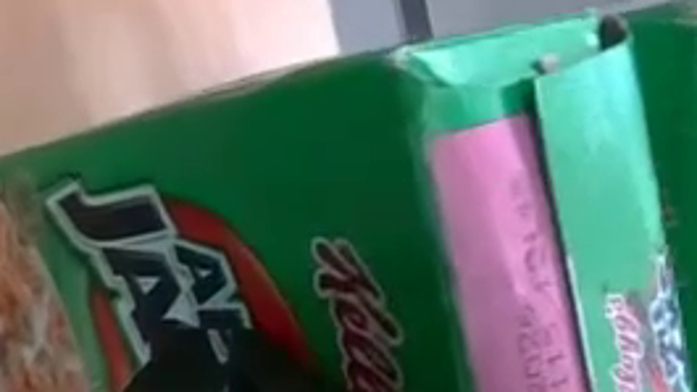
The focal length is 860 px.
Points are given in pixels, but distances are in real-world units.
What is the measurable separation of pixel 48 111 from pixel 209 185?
95 mm

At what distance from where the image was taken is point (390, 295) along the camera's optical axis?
89 millimetres

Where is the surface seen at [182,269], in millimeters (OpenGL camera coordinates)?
(-22, -10, -111)

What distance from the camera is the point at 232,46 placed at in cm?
22.1

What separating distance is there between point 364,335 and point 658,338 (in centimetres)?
3.3

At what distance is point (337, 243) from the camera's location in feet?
0.302

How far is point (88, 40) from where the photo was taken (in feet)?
0.626

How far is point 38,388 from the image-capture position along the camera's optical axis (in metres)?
0.153

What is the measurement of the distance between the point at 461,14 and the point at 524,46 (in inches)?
65.09

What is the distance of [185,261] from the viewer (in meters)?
0.110

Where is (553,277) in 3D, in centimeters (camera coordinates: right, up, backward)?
(2.0, -0.8, -9.1)

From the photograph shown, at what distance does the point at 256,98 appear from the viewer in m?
0.095

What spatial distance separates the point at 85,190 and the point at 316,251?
0.046 meters

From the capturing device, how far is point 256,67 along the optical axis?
0.226 metres

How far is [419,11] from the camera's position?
1.620m

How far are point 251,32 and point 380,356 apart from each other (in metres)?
0.149

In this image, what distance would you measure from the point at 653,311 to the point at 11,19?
14.0cm

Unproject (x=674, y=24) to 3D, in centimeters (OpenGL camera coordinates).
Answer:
(4.1, 2.2, -12.4)

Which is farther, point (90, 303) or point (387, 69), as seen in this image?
point (90, 303)
